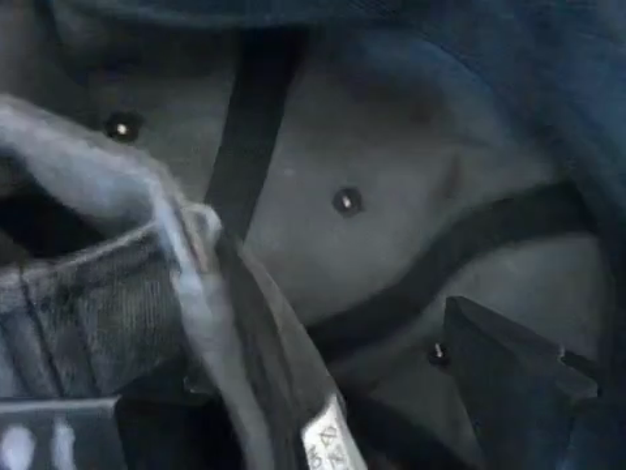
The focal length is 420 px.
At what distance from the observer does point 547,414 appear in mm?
64

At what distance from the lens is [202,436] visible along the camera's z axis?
54mm

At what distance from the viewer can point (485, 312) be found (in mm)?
93

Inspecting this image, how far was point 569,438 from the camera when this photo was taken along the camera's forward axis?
0.059m

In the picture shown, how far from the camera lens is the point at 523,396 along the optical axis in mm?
70

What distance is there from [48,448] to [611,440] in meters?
0.063

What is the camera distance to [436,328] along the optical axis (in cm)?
17.4

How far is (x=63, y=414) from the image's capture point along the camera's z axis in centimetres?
3.5

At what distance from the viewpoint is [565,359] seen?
7.0cm

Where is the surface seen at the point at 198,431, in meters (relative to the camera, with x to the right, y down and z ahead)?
(-0.014, 0.025, 0.053)

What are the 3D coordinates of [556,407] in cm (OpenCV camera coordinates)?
(3.7, 2.6, 6.2)

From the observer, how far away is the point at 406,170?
0.589ft

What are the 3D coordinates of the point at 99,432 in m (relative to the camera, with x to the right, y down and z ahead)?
(-0.018, 0.017, 0.036)
